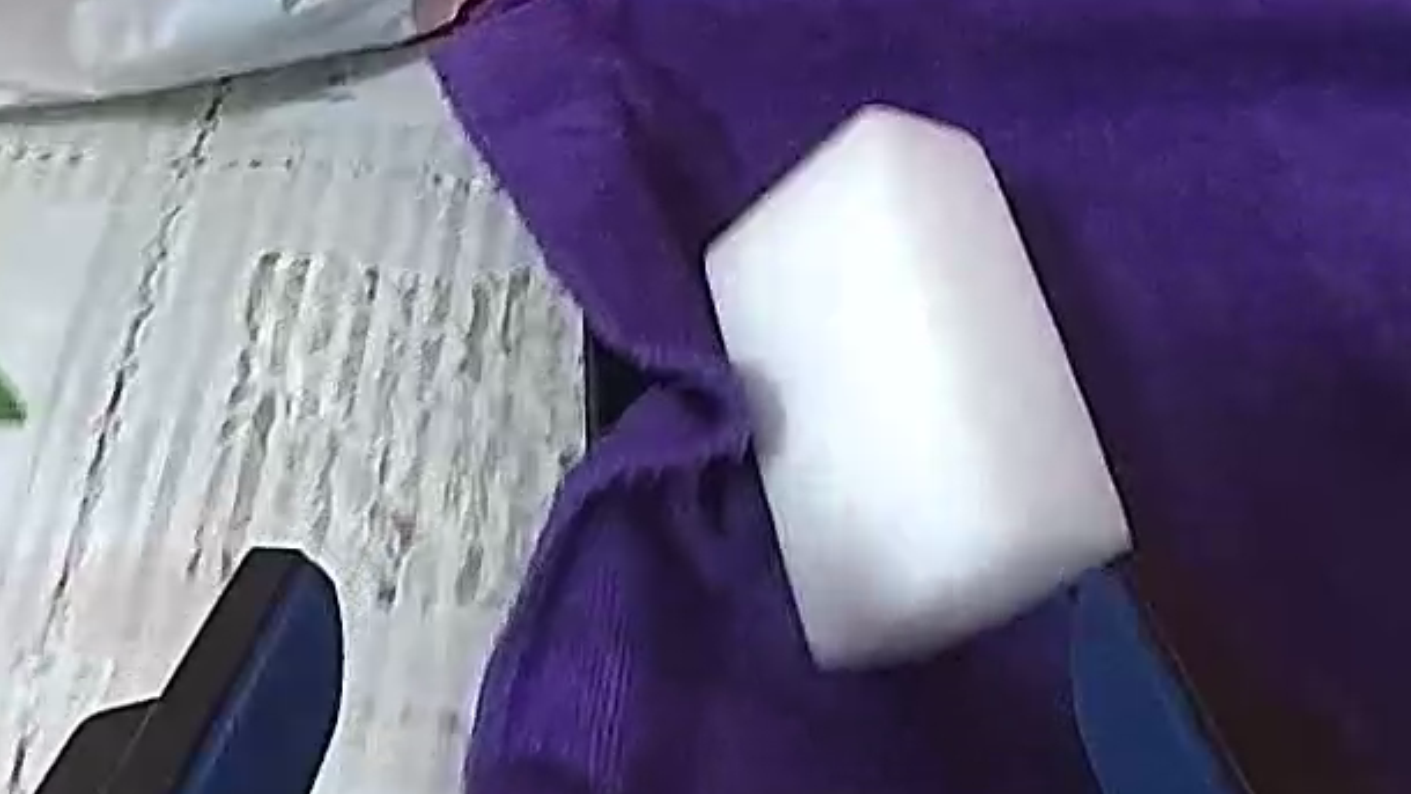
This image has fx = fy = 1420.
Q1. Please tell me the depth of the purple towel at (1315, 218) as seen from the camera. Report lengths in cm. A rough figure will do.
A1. Roughly 30 centimetres.

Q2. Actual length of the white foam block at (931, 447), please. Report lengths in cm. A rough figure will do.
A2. Roughly 8 centimetres.

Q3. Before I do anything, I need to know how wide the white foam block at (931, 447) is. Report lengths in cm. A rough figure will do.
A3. Roughly 5 centimetres.

